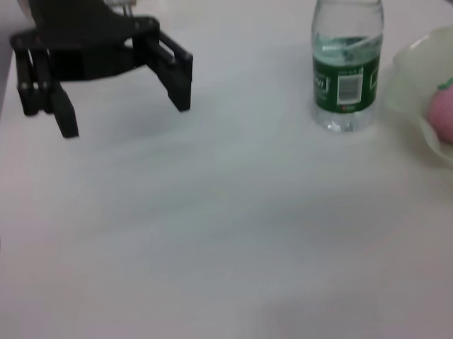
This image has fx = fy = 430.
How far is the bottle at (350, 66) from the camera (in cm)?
36.5
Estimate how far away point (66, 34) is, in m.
0.294
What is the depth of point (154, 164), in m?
0.436
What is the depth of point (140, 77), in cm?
55.3
